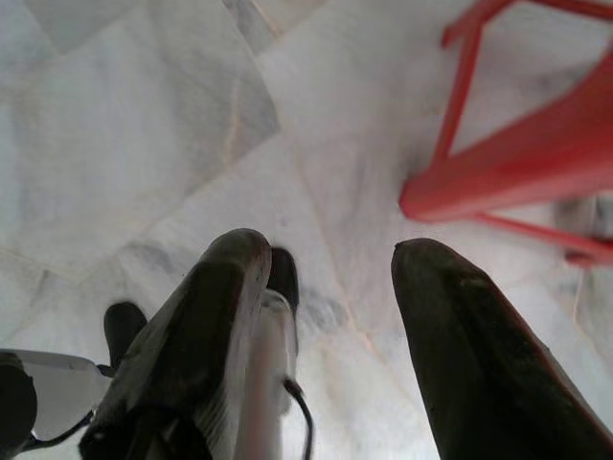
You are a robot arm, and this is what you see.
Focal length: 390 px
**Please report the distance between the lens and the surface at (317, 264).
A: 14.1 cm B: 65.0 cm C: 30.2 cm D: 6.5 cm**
B

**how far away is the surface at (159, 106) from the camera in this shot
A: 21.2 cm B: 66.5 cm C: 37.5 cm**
B

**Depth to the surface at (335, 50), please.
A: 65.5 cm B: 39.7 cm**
A

